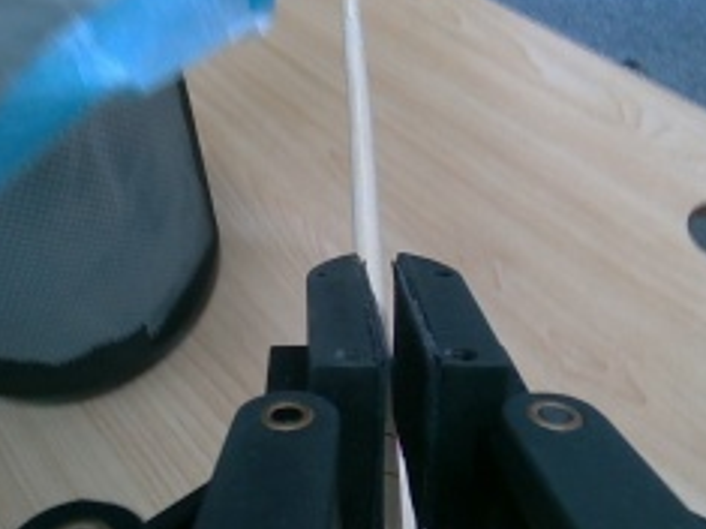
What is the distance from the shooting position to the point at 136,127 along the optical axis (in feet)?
0.926

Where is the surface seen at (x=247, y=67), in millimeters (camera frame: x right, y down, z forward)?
(-85, -158, 524)

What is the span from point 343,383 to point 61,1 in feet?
0.510

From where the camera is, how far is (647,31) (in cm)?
147.1

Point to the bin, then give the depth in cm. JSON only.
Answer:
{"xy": [58, 232], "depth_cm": 27.5}

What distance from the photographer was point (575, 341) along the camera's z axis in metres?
0.375

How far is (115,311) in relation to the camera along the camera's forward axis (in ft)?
1.094

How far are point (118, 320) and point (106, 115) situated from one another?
122mm

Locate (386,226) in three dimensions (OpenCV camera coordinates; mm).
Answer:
(21, -24, 426)

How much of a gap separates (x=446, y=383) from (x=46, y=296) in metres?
0.273

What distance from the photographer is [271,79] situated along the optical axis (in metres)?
0.514

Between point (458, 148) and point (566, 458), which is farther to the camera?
point (458, 148)

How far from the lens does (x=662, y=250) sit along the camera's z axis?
40.6 cm

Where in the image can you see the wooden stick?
[362, 109]

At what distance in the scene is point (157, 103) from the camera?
0.291 m

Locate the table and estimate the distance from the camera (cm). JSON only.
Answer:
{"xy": [590, 350], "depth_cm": 37.1}

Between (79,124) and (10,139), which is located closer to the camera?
(10,139)

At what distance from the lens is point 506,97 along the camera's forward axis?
488mm

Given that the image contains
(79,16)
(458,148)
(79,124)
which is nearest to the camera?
(79,16)

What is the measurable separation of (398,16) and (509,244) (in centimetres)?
24.5
